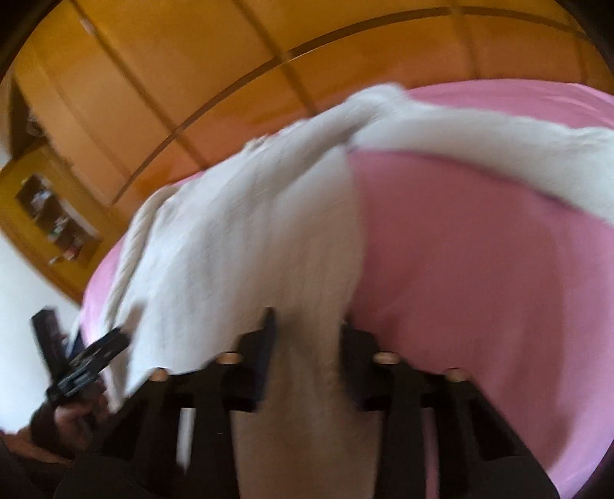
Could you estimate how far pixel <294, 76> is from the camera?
0.388 m.
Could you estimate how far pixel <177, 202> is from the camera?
0.352 m.
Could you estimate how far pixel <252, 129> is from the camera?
0.511 m.
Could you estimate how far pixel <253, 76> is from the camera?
0.392 m.
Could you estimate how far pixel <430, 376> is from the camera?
0.073 m.
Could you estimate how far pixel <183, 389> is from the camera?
0.067 m.
